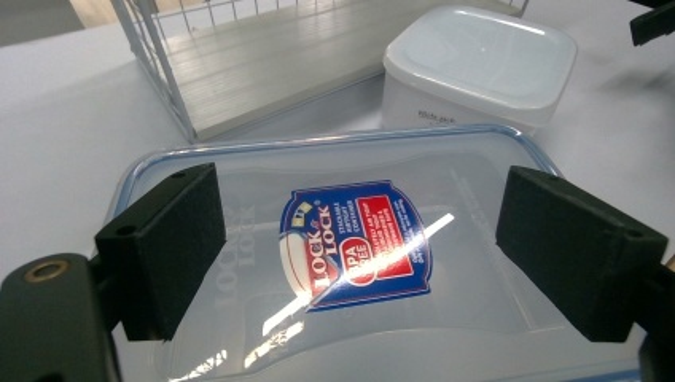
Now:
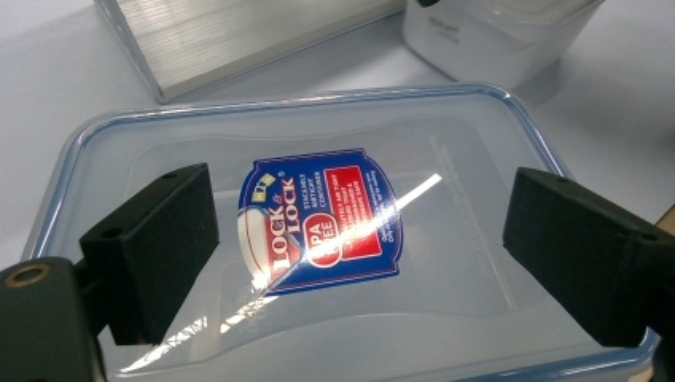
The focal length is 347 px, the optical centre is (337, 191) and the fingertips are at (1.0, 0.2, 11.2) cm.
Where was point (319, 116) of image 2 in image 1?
[347, 152]
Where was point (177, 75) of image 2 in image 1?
[210, 119]
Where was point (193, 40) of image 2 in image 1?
[224, 89]
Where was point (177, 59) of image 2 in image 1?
[210, 105]
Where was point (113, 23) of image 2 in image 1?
[158, 73]
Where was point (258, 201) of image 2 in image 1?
[297, 226]
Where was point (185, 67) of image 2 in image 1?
[217, 112]
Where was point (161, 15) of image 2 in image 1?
[196, 67]
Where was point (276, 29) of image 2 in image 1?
[298, 79]
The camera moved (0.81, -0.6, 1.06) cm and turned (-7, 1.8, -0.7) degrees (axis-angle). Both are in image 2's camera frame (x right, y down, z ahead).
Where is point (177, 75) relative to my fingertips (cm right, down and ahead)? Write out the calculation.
Same point in image 1: (210, 119)
Lens distortion: small, but the shift is too small to rely on once the turn is undone
Depth ≈ 23.5 cm
Right of the camera = (x − centre x) × depth ÷ focal length = (177 − 337) × 23.5 ÷ 347 = -10.8 cm
Down from the camera = (y − centre y) × depth ÷ focal length = (75 − 191) × 23.5 ÷ 347 = -7.9 cm
Offset = (right, down, depth) − fingertips = (-10.8, -7.9, 23.5) − (1.0, 0.2, 11.2) = (-11.8, -8.1, 12.3) cm
Between the fingers? no
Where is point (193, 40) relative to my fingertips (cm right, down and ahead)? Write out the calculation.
Same point in image 1: (224, 89)
Lens distortion: small, but the shift is too small to rely on once the turn is undone
Depth ≈ 25.6 cm
Right of the camera = (x − centre x) × depth ÷ focal length = (193 − 337) × 25.6 ÷ 347 = -10.6 cm
Down from the camera = (y − centre y) × depth ÷ focal length = (40 − 191) × 25.6 ÷ 347 = -11.1 cm
Offset = (right, down, depth) − fingertips = (-10.6, -11.1, 25.6) − (1.0, 0.2, 11.2) = (-11.6, -11.3, 14.4) cm
Between the fingers? no
